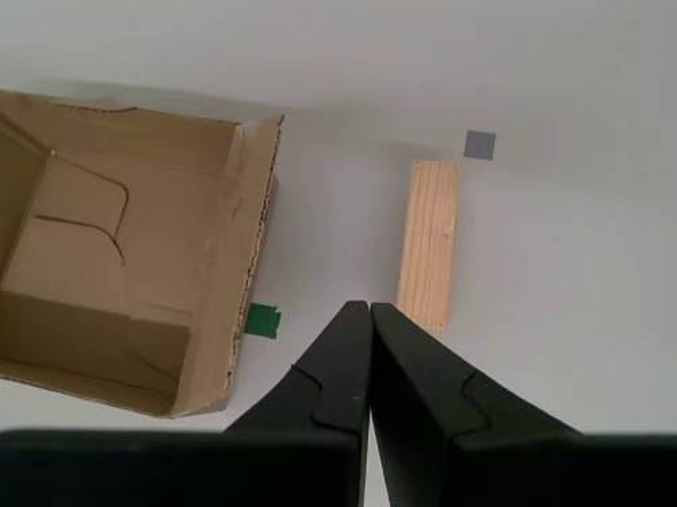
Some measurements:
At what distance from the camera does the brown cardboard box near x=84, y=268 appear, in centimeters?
Estimated at 45.4cm.
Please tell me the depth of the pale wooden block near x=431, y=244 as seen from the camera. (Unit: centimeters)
37.7cm.
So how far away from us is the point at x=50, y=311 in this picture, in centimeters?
Roughly 44.7cm from the viewpoint.
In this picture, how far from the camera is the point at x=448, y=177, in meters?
Close to 0.389m.
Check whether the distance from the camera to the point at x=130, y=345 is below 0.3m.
no
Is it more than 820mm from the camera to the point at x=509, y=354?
no
